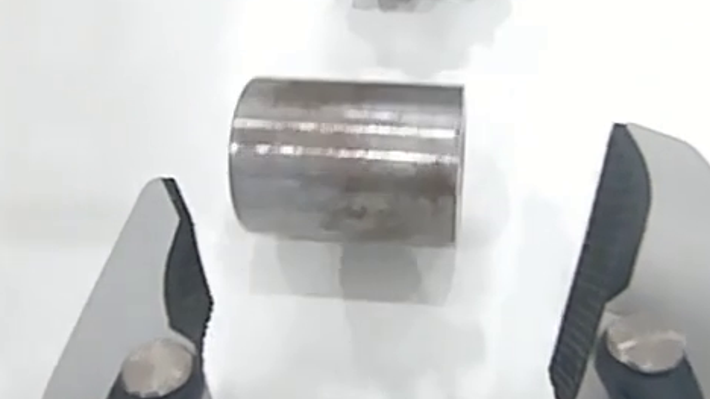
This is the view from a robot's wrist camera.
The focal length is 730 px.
Ignore everything else; how wide is the plain steel cylinder at (x=323, y=161) (cm)? Just the number.
4.9
How far back from the lens is the plain steel cylinder at (x=323, y=161) (cm)? Just the number.
15.6
